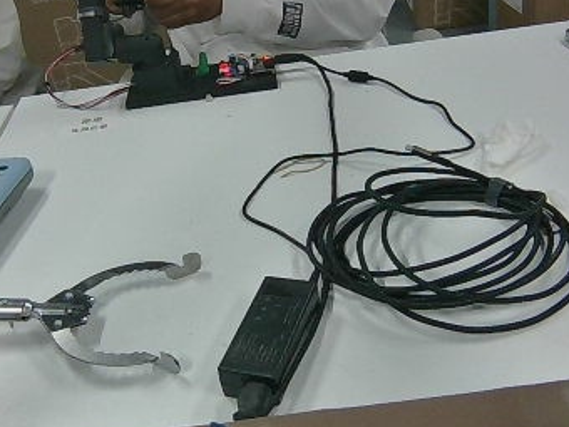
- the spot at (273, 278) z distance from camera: 24.7 in
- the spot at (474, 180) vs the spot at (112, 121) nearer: The spot at (474, 180)
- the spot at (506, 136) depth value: 31.9 in
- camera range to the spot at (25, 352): 24.9 in
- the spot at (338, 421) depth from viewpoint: 17.3 in
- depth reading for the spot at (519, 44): 39.5 in
